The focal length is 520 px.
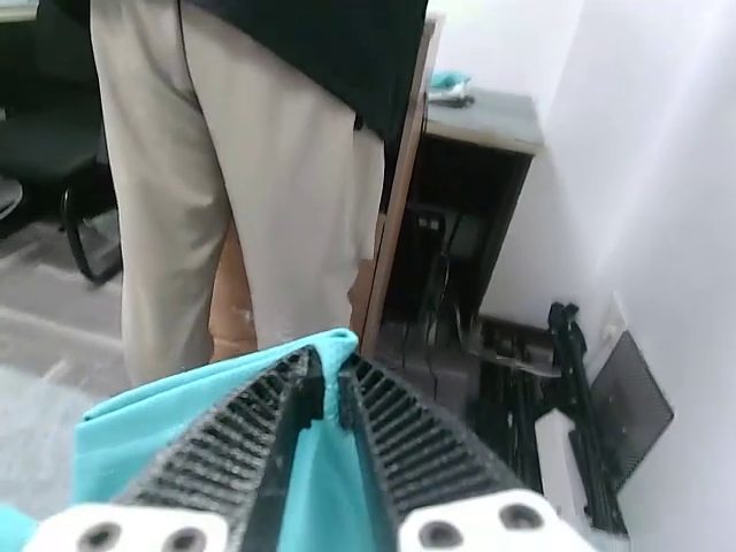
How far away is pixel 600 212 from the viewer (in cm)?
108.8

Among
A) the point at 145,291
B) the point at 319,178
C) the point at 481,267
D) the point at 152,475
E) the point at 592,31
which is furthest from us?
the point at 481,267

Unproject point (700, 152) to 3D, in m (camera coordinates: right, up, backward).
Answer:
(0.524, 0.178, -0.809)

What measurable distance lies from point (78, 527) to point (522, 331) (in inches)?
52.62

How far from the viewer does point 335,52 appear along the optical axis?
1.453 ft

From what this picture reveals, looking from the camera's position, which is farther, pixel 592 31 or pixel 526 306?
pixel 526 306

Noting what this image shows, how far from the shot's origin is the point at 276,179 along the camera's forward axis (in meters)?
0.50

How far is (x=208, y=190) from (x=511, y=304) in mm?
905

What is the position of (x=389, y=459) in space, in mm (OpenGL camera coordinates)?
(5, -33, -91)

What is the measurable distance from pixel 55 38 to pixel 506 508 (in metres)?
1.72

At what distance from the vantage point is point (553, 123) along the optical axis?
3.610 ft

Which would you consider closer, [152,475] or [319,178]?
[152,475]

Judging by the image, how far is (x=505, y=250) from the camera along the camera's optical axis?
1.18m

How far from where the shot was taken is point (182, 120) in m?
0.50

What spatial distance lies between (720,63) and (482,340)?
748 millimetres

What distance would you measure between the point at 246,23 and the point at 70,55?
51.79 inches

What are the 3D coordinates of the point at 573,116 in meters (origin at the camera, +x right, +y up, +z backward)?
(0.431, 0.308, -1.070)

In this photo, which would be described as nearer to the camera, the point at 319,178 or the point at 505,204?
the point at 319,178

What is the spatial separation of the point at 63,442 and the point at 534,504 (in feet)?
1.22

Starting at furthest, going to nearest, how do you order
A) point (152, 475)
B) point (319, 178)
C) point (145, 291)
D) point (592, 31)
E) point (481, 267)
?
point (481, 267) → point (592, 31) → point (145, 291) → point (319, 178) → point (152, 475)

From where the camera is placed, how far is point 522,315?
1.28 metres

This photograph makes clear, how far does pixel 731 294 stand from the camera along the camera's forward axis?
27.57 inches

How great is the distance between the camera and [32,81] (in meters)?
1.46
